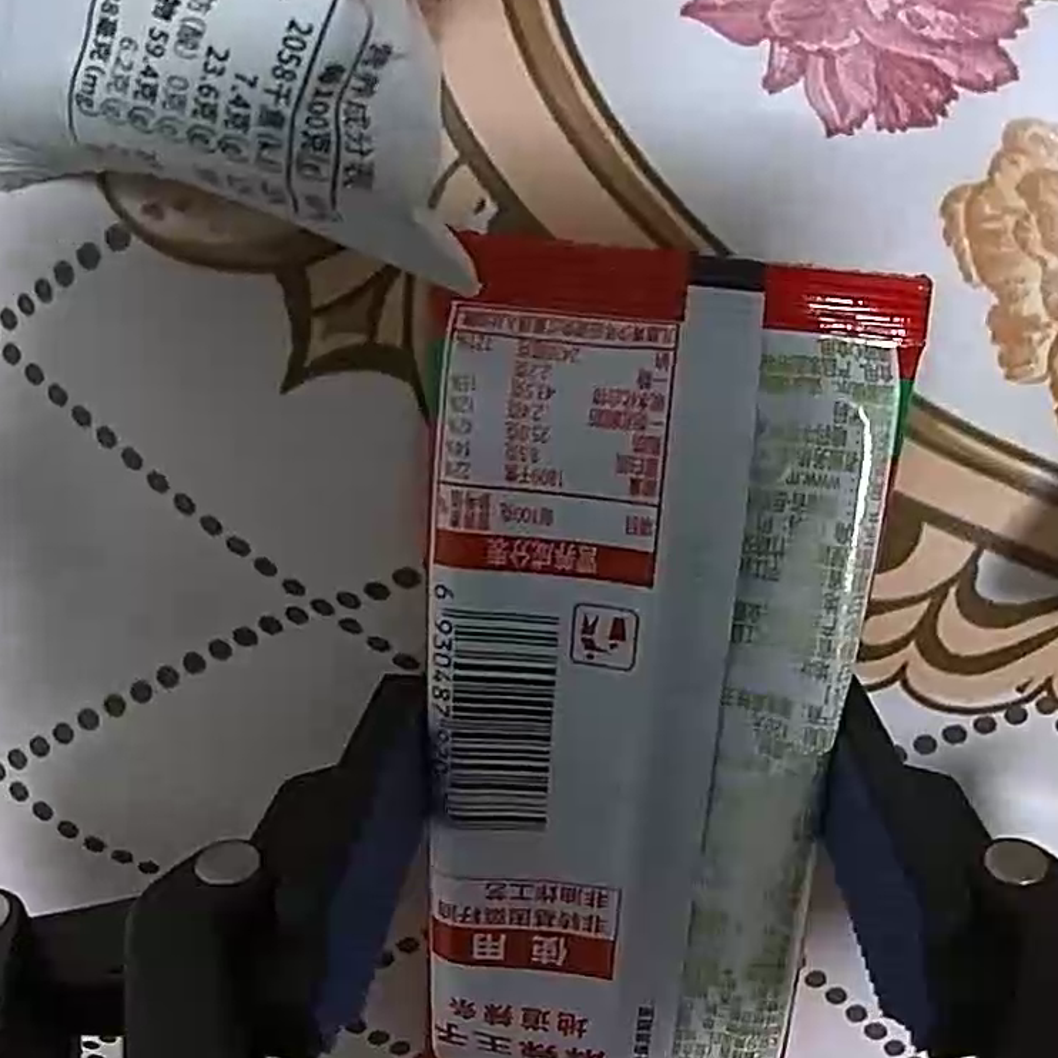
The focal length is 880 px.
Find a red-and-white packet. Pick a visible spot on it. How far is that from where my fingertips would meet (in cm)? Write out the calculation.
Where the fingertips would meet: at (624, 677), depth ≈ 13.1 cm
Red-and-white packet: at (666, 439), depth ≈ 9.1 cm
Ahead = object depth − fingertip depth = 9.1 − 13.1 = -4.0 cm
Right of the fingertips ≈ 0.4 cm
Down from the fingertips ≈ -3.6 cm
Total distance = √(ahead² + right² + down²) = √((-4.0)² + 0.4² + (-3.6)²) = 5.4 cm
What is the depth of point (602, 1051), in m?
0.09
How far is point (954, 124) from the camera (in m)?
0.11
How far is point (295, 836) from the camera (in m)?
0.07
